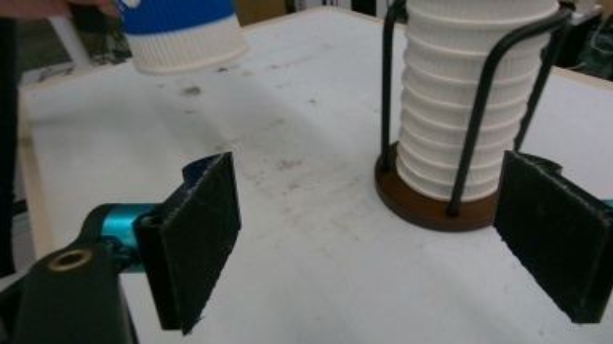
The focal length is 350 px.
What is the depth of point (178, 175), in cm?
29.8
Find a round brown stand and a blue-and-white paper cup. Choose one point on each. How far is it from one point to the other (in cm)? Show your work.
Round brown stand: at (423, 212), depth ≈ 23.3 cm
Blue-and-white paper cup: at (184, 34), depth ≈ 20.4 cm
Difference in the image plane ≈ 18.2 cm
Depth difference = 23.3 − 20.4 = 2.9 cm
Straight-line distance = √(difference in the image plane² + depth difference²) = √(18.2² + 2.9²) = 18.4 cm
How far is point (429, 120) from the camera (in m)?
0.206
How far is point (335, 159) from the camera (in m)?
0.302
